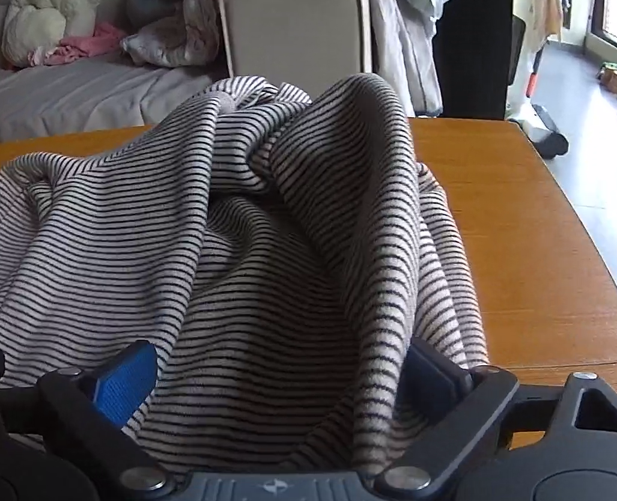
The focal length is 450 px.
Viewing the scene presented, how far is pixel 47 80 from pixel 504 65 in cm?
125.2

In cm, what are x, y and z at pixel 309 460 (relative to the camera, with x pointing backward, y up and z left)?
(-12.2, -6.2, -0.1)

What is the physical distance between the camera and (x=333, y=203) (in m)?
0.200

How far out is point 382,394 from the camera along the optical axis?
0.102 metres

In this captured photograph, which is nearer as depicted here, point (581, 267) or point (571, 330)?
point (571, 330)

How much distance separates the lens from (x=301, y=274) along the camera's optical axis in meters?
0.200

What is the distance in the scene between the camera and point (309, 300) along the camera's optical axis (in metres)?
0.190

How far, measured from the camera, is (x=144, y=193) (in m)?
0.227

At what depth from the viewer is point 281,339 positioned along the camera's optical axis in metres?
0.173

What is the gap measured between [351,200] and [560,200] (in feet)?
0.539

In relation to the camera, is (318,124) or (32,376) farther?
(318,124)

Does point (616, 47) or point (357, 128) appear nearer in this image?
point (357, 128)

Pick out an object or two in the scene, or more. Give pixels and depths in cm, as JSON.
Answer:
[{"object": "table", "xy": [541, 255], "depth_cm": 22.2}]

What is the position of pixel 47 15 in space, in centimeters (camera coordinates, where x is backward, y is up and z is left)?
(-114.2, 77.8, 84.5)

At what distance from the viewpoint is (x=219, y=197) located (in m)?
0.237

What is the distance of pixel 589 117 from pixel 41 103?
223.7 centimetres

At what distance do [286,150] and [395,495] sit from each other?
7.41 inches

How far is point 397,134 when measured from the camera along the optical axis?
0.546ft
